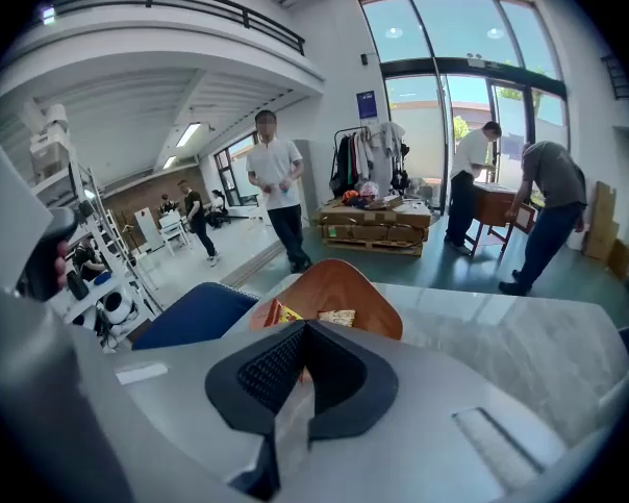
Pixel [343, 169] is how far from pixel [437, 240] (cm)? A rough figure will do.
167cm

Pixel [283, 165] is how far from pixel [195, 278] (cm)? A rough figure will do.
232cm

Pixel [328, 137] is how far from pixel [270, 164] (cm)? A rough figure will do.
189cm

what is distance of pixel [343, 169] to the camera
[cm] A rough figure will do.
220cm

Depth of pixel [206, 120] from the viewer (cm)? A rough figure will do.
228cm

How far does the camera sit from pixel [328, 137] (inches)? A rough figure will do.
95in

